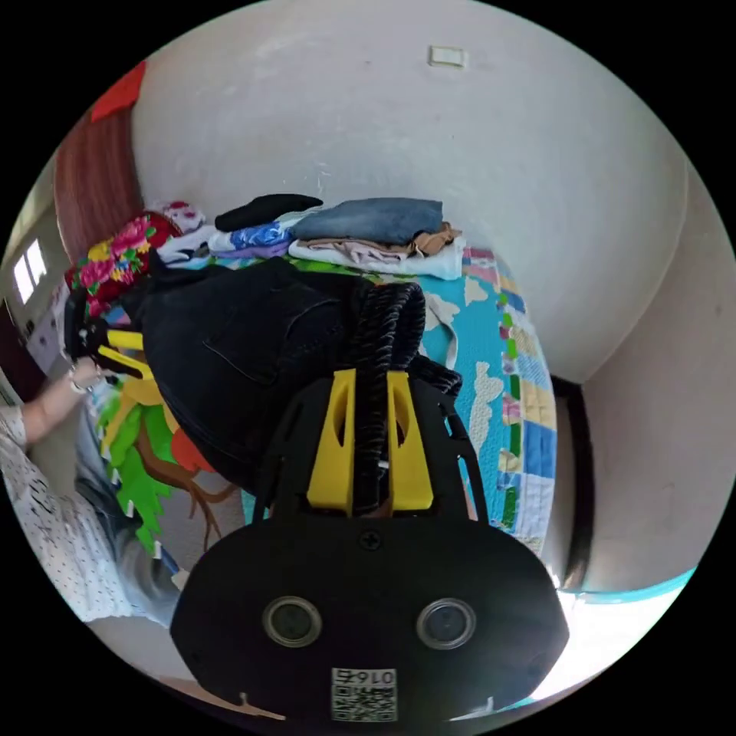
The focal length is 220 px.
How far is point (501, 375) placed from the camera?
0.352m

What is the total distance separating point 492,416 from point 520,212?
0.968 meters

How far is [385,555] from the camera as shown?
4.1cm

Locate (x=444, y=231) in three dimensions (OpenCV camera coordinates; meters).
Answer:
(0.215, -0.425, 0.536)

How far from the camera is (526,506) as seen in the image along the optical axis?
23.1 cm

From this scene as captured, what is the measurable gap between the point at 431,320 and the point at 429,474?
42.5cm

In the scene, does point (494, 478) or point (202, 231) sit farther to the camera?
point (202, 231)

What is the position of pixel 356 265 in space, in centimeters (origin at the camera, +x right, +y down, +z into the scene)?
(-4.7, -33.5, 60.9)

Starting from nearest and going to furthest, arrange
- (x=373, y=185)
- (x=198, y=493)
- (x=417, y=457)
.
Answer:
(x=417, y=457) → (x=198, y=493) → (x=373, y=185)

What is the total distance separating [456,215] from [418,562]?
3.685ft

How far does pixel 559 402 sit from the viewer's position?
4.256ft

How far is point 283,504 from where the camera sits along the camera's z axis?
5.7 cm

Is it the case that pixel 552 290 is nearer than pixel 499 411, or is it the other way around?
pixel 499 411

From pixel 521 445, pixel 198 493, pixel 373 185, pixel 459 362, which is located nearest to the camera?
pixel 198 493

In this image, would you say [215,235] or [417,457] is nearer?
[417,457]

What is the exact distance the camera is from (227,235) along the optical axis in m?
0.678

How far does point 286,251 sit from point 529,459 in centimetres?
97.7

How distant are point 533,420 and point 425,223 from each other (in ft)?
1.877

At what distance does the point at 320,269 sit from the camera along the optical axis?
0.634 meters

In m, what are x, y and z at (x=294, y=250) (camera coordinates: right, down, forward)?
(-0.283, -0.452, 0.675)

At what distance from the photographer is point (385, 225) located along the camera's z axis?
529 mm

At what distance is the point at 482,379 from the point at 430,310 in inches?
8.13

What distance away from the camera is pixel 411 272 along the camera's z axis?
1.874 ft
